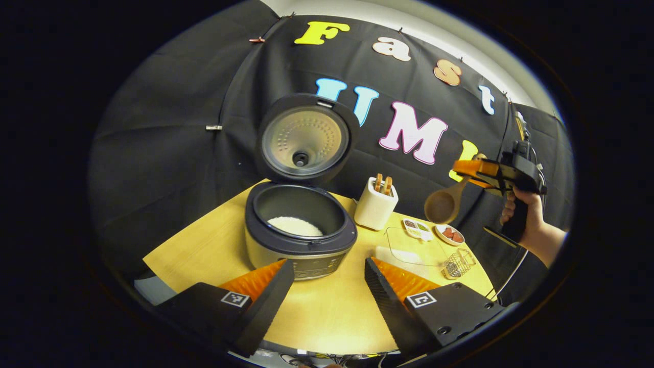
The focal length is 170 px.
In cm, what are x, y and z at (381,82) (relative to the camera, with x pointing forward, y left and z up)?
(64.3, -27.8, 61.2)

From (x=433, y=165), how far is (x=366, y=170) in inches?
15.39

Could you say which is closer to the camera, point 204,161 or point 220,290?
point 220,290

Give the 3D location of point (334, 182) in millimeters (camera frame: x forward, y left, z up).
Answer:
(853, -37, 24)

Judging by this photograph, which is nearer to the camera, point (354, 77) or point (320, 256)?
point (320, 256)

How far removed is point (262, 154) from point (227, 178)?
0.664 m

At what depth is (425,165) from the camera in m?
0.770

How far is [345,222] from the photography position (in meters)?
0.330

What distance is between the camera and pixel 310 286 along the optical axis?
29.1 cm

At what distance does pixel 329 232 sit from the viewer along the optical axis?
391 millimetres

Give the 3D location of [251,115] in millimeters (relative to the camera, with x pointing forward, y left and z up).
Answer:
(746, 418, 445)

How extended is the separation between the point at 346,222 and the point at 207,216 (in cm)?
40.5

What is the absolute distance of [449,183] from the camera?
0.781 meters

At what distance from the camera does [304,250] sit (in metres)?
0.237

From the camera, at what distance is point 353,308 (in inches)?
9.79

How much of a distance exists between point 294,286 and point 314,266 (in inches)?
3.76

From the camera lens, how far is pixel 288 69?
66.0 cm

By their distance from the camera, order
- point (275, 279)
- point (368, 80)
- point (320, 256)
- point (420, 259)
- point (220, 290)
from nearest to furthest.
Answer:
point (220, 290) < point (275, 279) < point (320, 256) < point (420, 259) < point (368, 80)

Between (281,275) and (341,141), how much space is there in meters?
0.349

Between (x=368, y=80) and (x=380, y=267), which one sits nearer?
(x=380, y=267)

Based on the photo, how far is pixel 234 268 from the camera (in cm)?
27.2

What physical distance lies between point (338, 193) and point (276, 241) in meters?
0.650

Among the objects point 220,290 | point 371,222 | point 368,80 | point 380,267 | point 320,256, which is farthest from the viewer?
point 368,80
